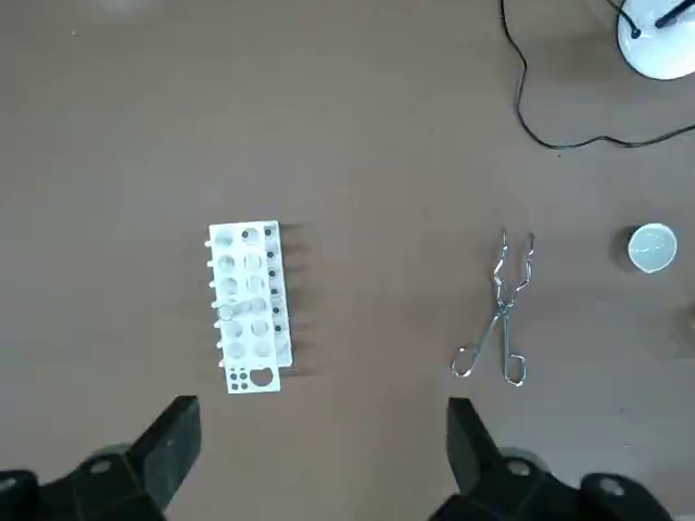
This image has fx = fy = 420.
**Question:** Determine the length of the white test tube rack. Answer in meters. No need to be exact.
**Answer:** about 0.22 metres

**Question:** I want to know how far the white test tube rack is from the camera. Answer in meters. No need to be exact.
**Answer:** about 0.54 metres

